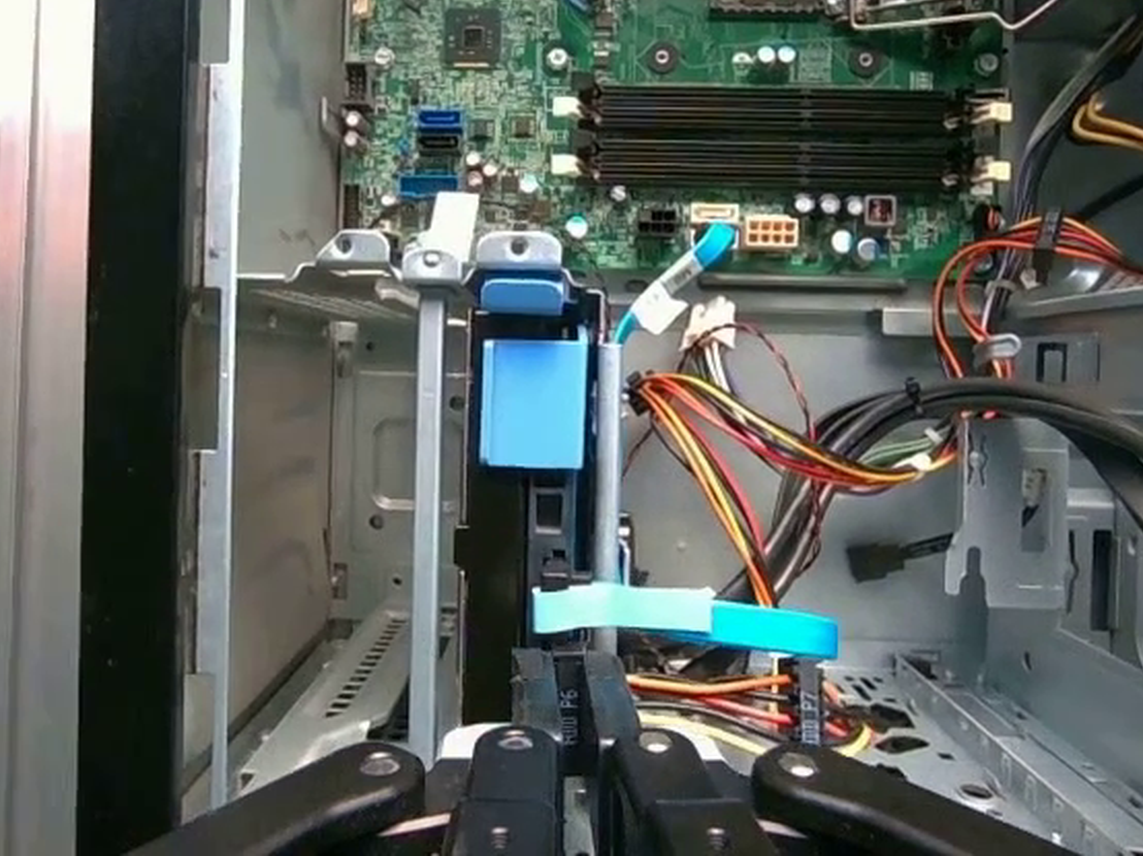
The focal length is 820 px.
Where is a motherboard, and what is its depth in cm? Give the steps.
Pixel: (617, 52)
Endpoints: (348, 62), (1004, 74)
Size in the image = √((1004 - 348)² + (74 - 62)²) = 656 px
Actual size ≈ 24.1 cm
Depth = focal length · actual size / size in the image = 820 · 24.1 / 656 = 30.1 cm
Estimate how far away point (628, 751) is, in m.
0.110
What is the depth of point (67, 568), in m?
0.337
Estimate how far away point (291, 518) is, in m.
0.271
